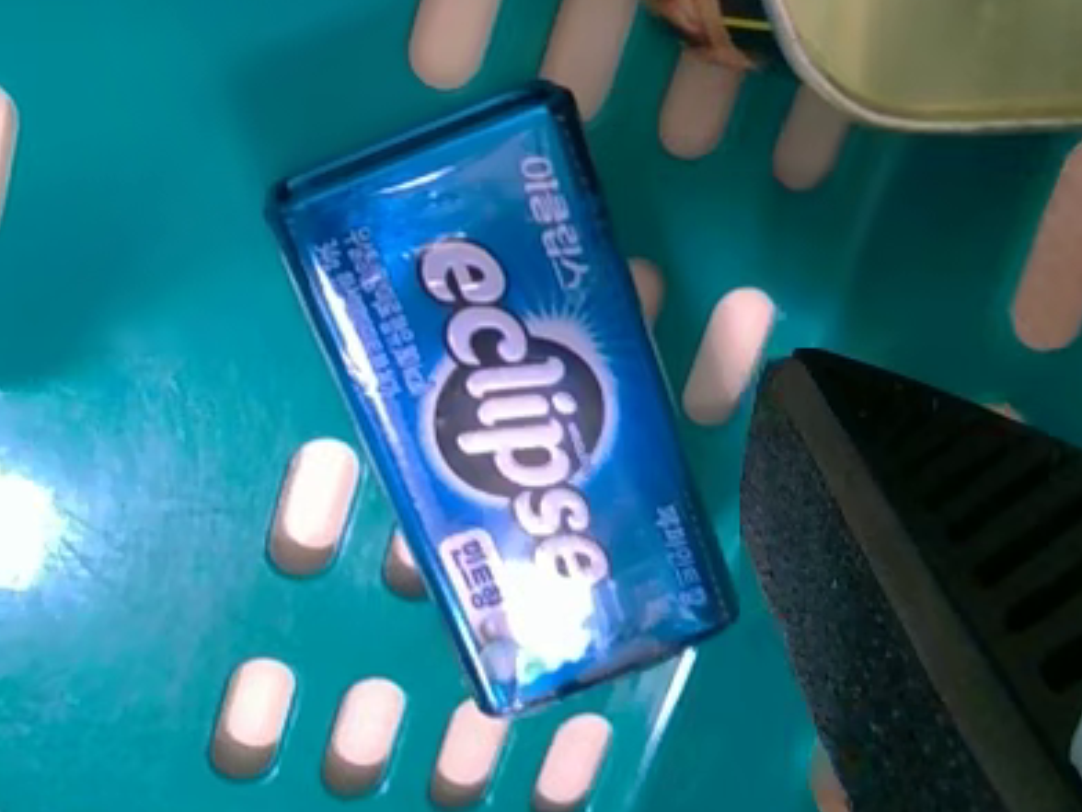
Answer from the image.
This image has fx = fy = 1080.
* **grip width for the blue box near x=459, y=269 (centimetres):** 4
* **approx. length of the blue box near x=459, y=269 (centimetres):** 8
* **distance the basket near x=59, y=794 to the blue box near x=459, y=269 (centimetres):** 11
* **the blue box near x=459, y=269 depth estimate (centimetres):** 13
